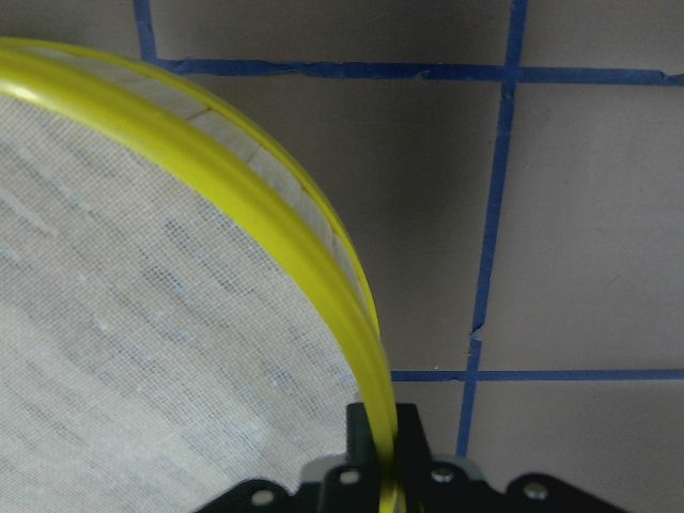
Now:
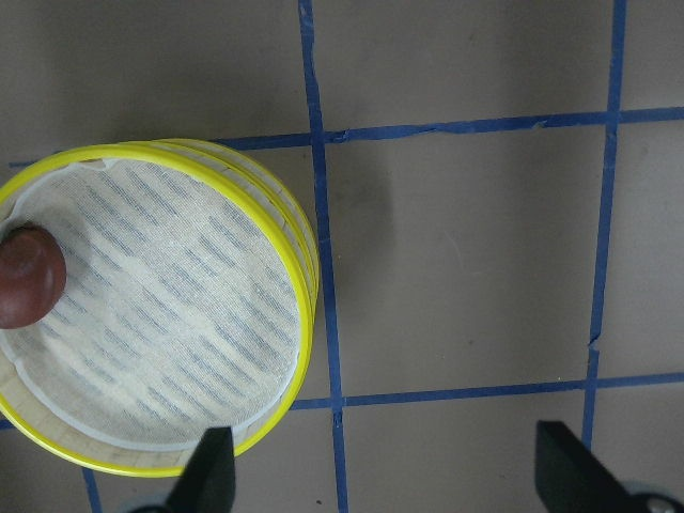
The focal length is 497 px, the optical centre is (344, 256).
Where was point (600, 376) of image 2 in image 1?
[481, 368]
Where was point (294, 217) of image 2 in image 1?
hidden
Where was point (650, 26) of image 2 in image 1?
out of view
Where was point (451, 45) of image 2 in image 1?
out of view
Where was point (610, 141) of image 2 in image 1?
[506, 103]
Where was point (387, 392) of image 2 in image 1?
hidden
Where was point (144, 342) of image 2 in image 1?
out of view
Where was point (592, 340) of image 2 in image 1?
[474, 329]
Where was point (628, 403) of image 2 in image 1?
[510, 399]
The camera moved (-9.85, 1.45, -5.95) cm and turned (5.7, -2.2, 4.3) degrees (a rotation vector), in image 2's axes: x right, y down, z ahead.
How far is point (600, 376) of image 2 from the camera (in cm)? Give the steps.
Match in image 1: (481, 368)
Lens distortion: small
Without the rotation = (481, 368) rotated by (-5.7, 2.2, -4.3) degrees = (516, 411)
Parallax in x = 516 - 600 = -84 px
Pixels from centre = 516 - 344 = 172 px
Depth = (focal length * move right - pixels from centre * move ahead) / parallax = (497 * (-9.85) - 172 * (-5.95)) / (-84) = (-4895.45 - (-1023.4)) / (-84) = -3872.05 / (-84) = 46.1 cm
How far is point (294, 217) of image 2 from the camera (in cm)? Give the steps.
Match in image 1: hidden, so can't triangulate
Estimated depth ~ 36.0 cm
